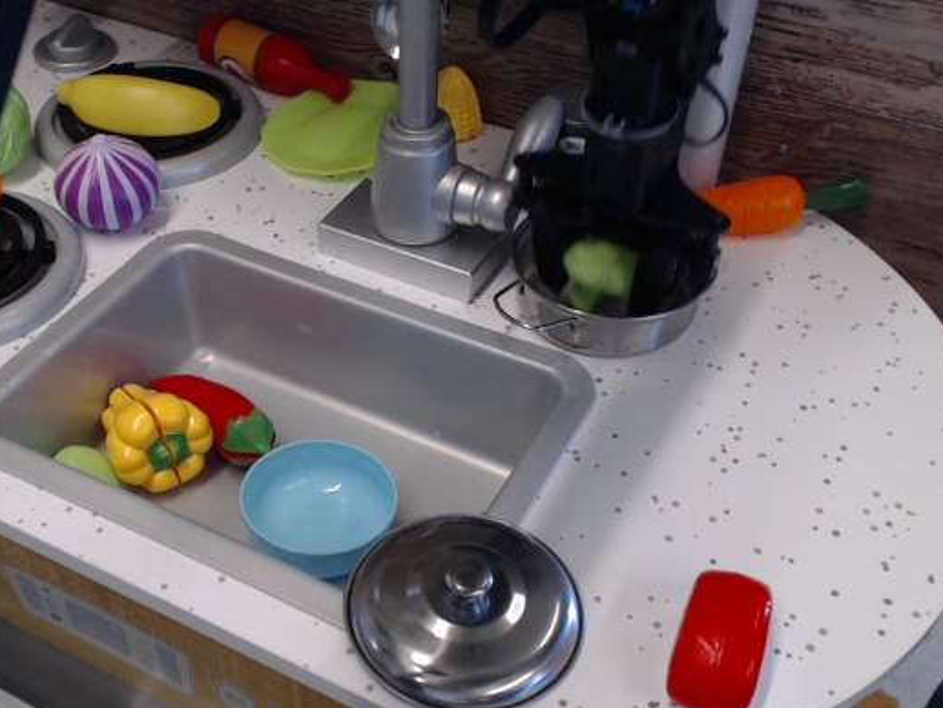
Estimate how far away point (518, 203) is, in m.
0.53
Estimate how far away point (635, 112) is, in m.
0.45
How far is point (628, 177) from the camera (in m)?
0.47
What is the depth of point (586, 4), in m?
0.35
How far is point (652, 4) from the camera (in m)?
0.38
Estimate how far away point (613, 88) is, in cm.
44.4
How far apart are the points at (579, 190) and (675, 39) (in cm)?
8.4
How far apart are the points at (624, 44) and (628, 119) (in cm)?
3.3
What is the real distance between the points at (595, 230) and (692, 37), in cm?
11.7
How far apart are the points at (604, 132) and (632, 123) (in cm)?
1.2
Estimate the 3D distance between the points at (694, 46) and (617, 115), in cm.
4.4
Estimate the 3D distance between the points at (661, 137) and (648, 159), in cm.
1.3
